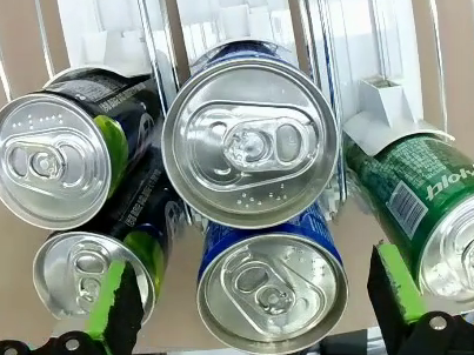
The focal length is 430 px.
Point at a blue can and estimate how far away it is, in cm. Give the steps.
Position in the image: (272, 282)
Endpoints: (197, 296), (343, 271)
Size in pixels = √((343 - 197)² + (296 - 271)²) = 148 px
Physical size ≈ 5.0 cm
Distance = focal length × physical size / size in pixels = 430 × 5.0 / 148 = 14.5 cm
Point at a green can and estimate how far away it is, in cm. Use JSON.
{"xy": [460, 223], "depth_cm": 12.5}
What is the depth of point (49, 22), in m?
0.25
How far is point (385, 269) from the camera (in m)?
0.13
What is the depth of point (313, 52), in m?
0.24
